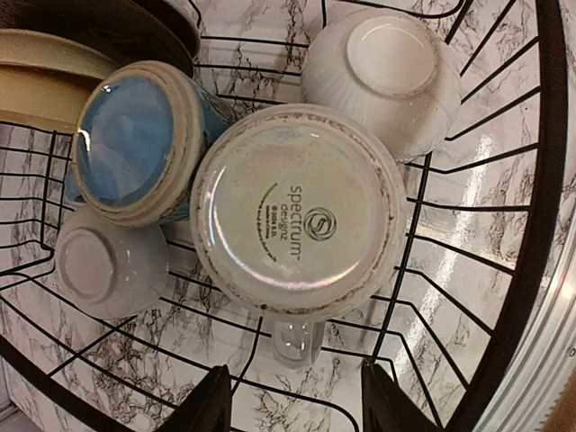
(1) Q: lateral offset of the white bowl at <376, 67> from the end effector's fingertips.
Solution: About 4.5 cm to the right.
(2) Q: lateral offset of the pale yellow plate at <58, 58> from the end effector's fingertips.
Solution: About 12.6 cm to the left.
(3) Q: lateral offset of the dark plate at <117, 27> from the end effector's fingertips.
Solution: About 10.0 cm to the left.
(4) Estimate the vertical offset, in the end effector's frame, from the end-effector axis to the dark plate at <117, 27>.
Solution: It's 13.5 cm up.
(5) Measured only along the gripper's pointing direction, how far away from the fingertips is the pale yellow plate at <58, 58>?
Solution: About 7.3 cm, forward only.
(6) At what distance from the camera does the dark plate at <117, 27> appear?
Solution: 12.6 cm.
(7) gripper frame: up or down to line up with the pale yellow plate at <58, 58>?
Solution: Go up.
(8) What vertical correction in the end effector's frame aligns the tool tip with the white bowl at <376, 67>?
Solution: It's 10.4 cm up in the gripper's frame.
